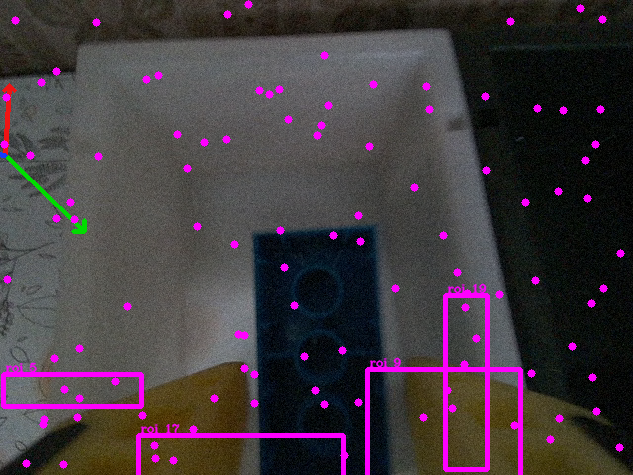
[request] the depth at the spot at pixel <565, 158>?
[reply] 202 millimetres.
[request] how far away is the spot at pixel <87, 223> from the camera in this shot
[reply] 107 millimetres.
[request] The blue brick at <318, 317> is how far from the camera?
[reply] 100 millimetres.
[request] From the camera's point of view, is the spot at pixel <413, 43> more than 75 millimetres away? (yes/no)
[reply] Yes.
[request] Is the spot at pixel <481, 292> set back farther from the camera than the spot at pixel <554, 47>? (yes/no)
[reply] No.
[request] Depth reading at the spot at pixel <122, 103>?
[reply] 123 millimetres.
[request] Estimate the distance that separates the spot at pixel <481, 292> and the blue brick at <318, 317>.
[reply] 46 millimetres.
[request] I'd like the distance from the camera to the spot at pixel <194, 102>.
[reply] 134 millimetres.
